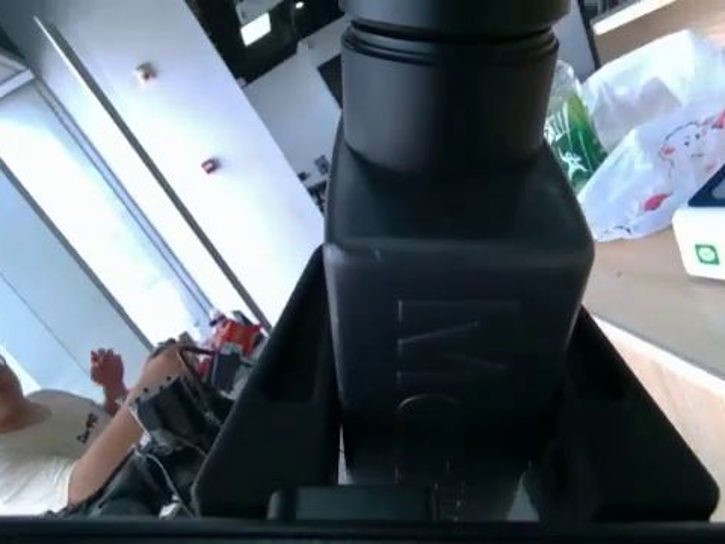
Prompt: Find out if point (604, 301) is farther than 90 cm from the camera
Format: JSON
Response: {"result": false}

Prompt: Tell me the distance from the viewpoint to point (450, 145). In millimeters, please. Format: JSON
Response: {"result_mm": 67}

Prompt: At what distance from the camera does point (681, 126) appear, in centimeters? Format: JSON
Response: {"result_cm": 44.4}

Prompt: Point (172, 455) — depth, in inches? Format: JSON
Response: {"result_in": 21.5}

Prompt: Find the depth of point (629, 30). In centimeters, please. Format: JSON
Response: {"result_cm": 82.4}

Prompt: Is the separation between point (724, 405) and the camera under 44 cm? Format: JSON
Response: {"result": true}

